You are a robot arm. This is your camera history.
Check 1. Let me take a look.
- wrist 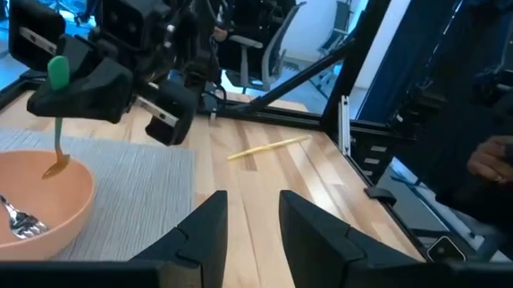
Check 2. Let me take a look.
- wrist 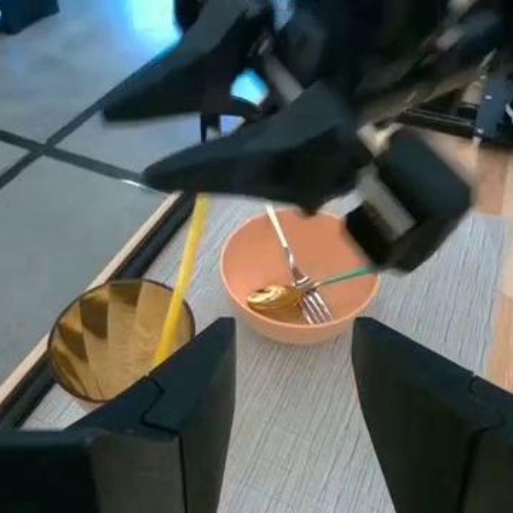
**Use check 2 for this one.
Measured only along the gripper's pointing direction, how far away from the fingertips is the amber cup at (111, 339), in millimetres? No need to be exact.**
about 171 mm

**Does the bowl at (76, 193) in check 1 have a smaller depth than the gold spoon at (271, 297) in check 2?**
yes

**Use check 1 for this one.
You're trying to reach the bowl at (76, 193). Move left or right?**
left

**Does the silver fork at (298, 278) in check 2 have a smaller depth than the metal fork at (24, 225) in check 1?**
no

